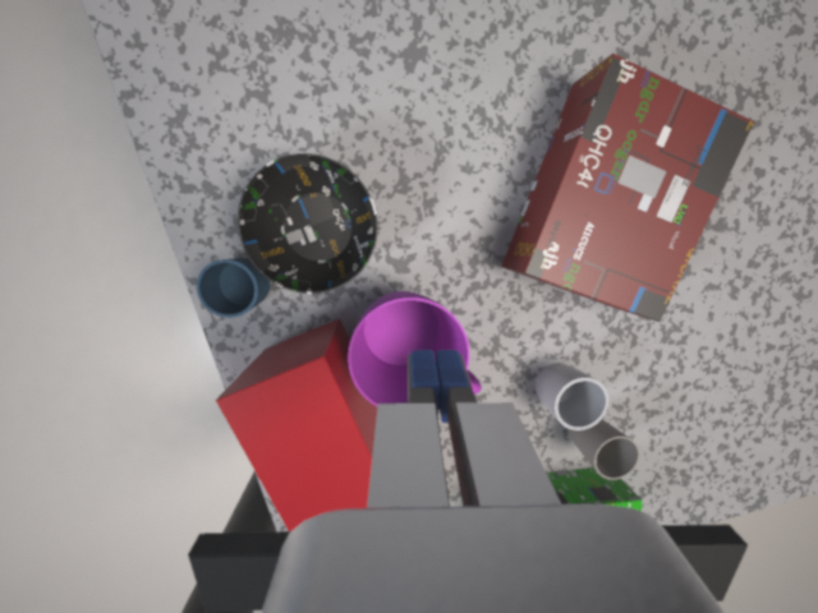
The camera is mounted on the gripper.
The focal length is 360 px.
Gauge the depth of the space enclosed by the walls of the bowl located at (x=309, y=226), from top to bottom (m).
0.046
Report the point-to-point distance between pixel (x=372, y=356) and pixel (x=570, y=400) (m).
0.226
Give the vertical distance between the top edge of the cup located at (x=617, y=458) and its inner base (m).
0.055
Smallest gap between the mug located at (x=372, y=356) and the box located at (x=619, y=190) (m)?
0.074
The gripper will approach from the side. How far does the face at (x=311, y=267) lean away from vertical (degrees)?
39
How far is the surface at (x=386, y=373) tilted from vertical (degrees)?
8
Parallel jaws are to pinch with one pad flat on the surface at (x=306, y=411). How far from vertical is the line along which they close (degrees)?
0
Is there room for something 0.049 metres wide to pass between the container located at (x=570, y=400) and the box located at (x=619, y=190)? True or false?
True.
